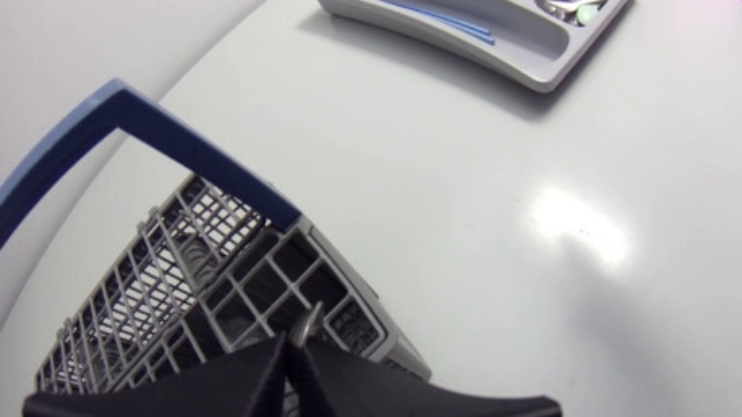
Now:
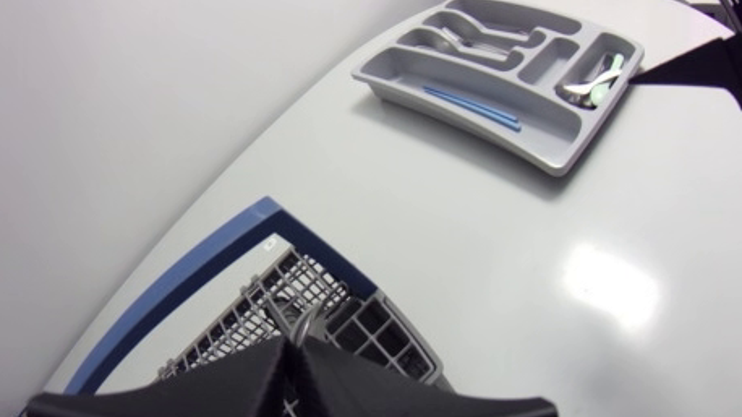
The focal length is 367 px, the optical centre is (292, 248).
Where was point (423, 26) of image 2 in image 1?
out of view
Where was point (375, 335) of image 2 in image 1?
[297, 281]
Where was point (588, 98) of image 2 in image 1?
[575, 16]
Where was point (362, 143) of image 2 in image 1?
[307, 60]
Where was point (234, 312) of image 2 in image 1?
[129, 256]
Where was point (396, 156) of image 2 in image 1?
[346, 71]
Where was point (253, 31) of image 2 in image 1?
out of view
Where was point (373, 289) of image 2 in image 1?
[295, 217]
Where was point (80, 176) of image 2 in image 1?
[4, 119]
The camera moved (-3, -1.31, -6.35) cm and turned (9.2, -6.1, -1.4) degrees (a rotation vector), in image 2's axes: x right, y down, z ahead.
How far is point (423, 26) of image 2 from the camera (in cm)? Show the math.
In image 1: out of view, so can't triangulate
Depth by eye ≈ 48.9 cm
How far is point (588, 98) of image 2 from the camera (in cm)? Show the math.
In image 1: (575, 16)
Lens distortion: too large to triangulate
Depth by eye ≈ 28.5 cm
